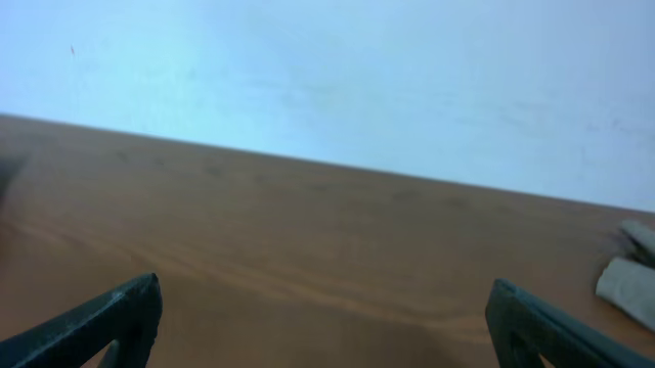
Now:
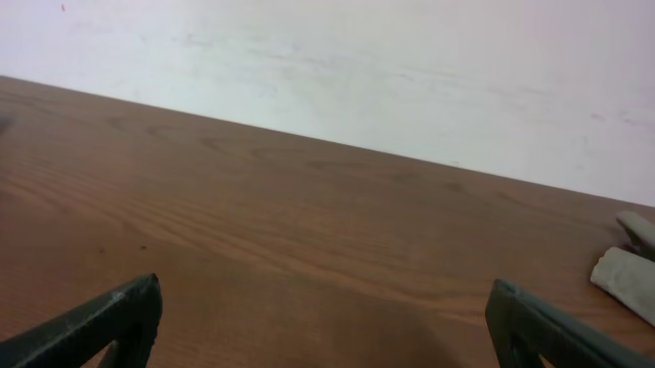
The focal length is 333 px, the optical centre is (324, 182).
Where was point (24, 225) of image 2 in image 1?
[38, 262]
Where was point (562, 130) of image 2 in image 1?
[559, 142]
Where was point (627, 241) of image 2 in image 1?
[632, 250]
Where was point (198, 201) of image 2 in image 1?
[204, 231]
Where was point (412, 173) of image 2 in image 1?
[414, 191]
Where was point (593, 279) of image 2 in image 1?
[598, 292]
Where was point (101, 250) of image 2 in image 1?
[113, 285]
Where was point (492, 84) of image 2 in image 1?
[486, 101]
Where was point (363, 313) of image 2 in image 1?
[369, 336]
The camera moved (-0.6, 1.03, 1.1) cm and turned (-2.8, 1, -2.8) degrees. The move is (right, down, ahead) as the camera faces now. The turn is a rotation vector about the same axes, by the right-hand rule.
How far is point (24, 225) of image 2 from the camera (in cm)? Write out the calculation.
In image 1: (38, 262)
Lens distortion: small
With the camera's turn undone = (38, 262) rotated by (2.8, -1, 2.8) degrees = (27, 232)
Parallax in y = 232 - 225 = 7 px, too small to triangulate
Estimated depth ~ 34.6 cm
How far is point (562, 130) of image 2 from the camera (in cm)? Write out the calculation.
In image 1: (559, 142)
Lens distortion: small
With the camera's turn undone = (559, 142) rotated by (2.8, -1, 2.8) degrees = (554, 137)
Parallax in x = 554 - 562 = -8 px, too small to triangulate
Estimated depth ~ 52.1 cm
